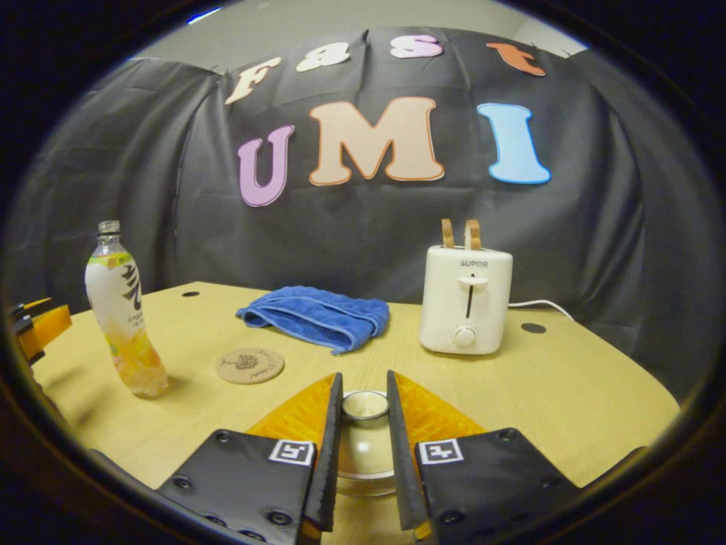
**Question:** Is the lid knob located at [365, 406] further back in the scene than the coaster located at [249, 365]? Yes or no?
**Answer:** no

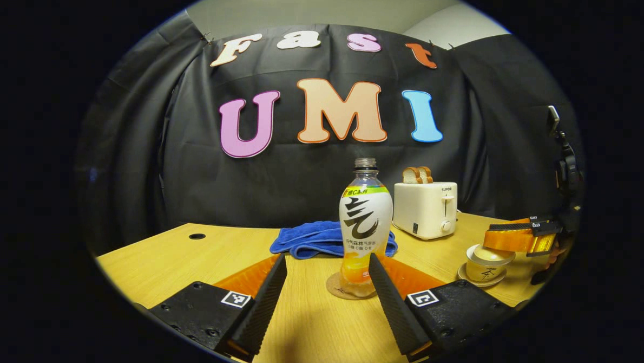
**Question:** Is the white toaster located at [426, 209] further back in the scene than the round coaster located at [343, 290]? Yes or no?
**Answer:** yes

